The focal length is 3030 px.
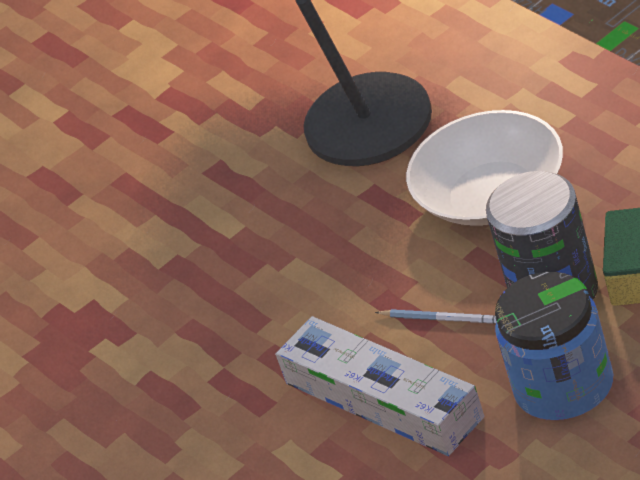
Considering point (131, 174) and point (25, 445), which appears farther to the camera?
point (131, 174)

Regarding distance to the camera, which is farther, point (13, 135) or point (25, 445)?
point (13, 135)

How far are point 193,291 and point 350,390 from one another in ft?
0.78

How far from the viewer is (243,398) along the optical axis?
252.1cm

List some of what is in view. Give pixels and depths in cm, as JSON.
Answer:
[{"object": "bowl", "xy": [479, 161], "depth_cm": 265.5}, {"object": "pencil", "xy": [439, 316], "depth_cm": 252.6}]

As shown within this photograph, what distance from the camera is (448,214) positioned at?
102.60 inches

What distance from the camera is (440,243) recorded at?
2599 millimetres

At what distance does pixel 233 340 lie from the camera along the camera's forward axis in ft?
8.45

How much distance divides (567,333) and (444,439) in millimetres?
137

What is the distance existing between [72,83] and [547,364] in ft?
2.33

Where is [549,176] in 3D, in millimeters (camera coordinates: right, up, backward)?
(187, 52, -2461)

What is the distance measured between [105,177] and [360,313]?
336mm

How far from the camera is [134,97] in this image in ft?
9.35

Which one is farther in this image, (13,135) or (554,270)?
(13,135)

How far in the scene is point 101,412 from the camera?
2550mm

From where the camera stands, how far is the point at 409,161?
268.7 centimetres

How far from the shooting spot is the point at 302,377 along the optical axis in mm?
2492

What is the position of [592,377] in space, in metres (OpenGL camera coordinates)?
(0.215, -0.109, -2.389)
